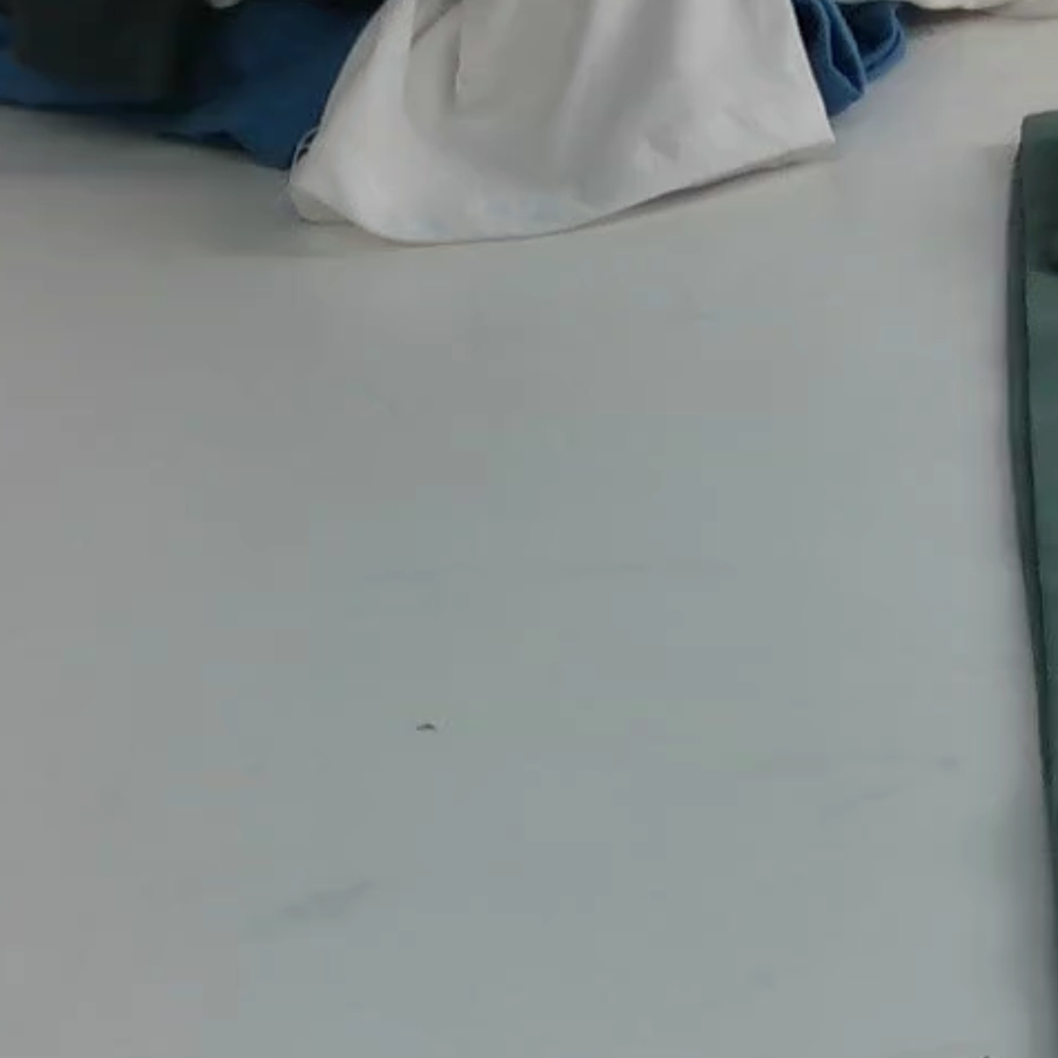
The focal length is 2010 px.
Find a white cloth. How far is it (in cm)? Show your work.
Position in the image: (537, 105)
Opposite edges: (326, 114), (825, 114)
Apparent size = 825 - 326 = 499 px
Actual size ≈ 13.4 cm
Distance = focal length * actual size / apparent size = 2010 * 13.4 / 499 = 54.0 cm
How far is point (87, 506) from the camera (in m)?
0.454
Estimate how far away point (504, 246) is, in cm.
53.7
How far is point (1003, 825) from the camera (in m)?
0.334
